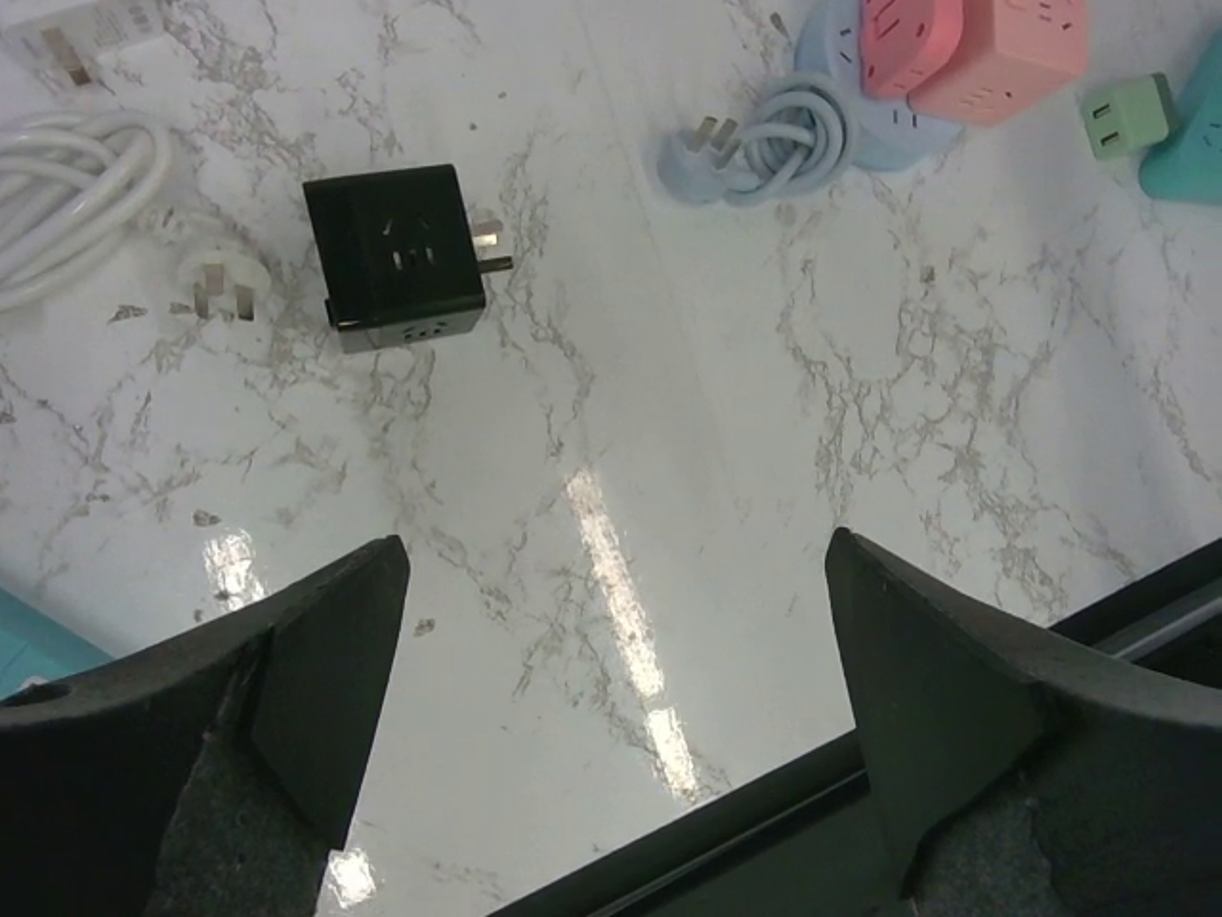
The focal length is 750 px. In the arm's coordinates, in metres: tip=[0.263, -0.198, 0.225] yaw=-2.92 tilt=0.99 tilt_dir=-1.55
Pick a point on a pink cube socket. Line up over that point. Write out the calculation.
Pink cube socket: pixel (909, 37)
Where the gripper would land: (482, 537)
Error right in the picture ≈ 0.185 m
Error up in the picture ≈ 0.235 m
Picture right, in the arm's axes = (cos(yaw), sin(yaw)) = (cos(-2.92), sin(-2.92)) = (-0.976, -0.220)
Picture up, in the arm's axes = (-sin(yaw), cos(yaw)) = (0.220, -0.976)
Move = error right × picture right + error up × picture up = 0.185 × (-0.976, -0.220) + 0.235 × (0.220, -0.976) = (-0.129, -0.270) m
New position = tip + move = (0.263, -0.198) + (-0.129, -0.270) = (0.134, -0.468) m
Length of the move = √((-0.129)² + (-0.270)²) = 0.299 m
Lined up before moving (within 0.02 m)? 0.299 ≥ 0.02, so no
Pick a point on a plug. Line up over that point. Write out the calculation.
Plug: pixel (396, 239)
Where the gripper would land: (482, 537)
Error right in the picture ≈ -0.043 m
Error up in the picture ≈ 0.115 m
Picture right, in the arm's axes = (cos(yaw), sin(yaw)) = (cos(-2.92), sin(-2.92)) = (-0.976, -0.220)
Picture up, in the arm's axes = (-sin(yaw), cos(yaw)) = (0.220, -0.976)
Move = error right × picture right + error up × picture up = -0.043 × (-0.976, -0.220) + 0.115 × (0.220, -0.976) = (0.067, -0.103) m
New position = tip + move = (0.263, -0.198) + (0.067, -0.103) = (0.330, -0.301) m
Length of the move = √(0.067² + (-0.103)²) = 0.123 m
Lined up before moving (within 0.02 m)? 0.123 ≥ 0.02, so no
